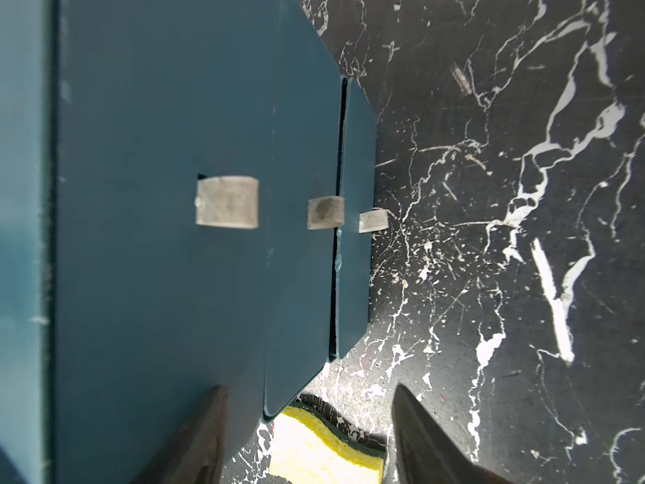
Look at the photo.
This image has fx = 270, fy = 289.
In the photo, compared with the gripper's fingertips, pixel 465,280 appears higher.
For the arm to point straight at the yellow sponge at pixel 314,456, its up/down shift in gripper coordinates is 19 cm down.
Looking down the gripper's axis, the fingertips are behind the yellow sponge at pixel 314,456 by 8 cm.
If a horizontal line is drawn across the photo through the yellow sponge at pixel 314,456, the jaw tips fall above it.
